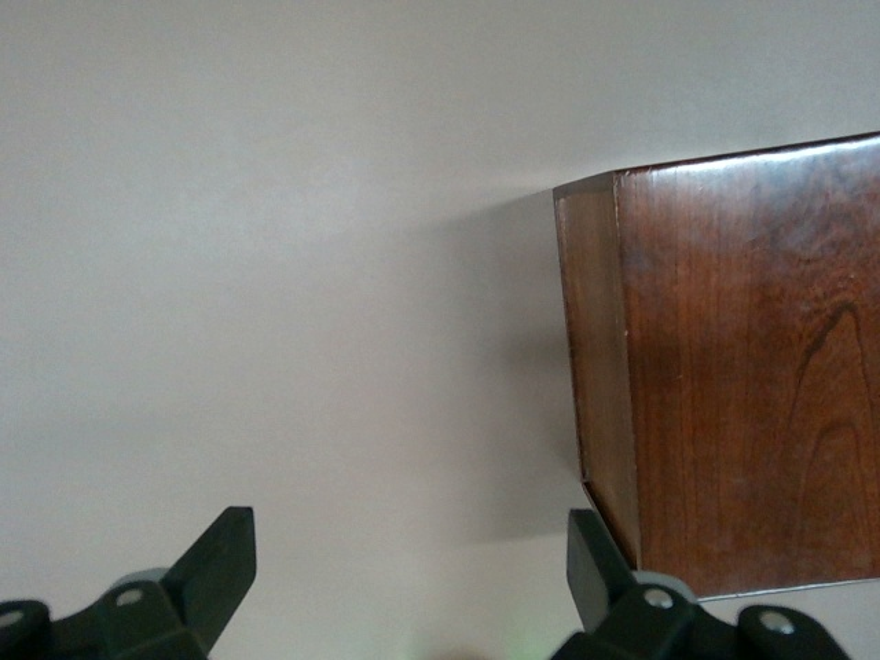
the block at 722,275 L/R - Right
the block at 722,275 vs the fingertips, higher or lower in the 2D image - Higher
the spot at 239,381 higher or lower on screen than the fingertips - Higher
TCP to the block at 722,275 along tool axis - 21.7 cm
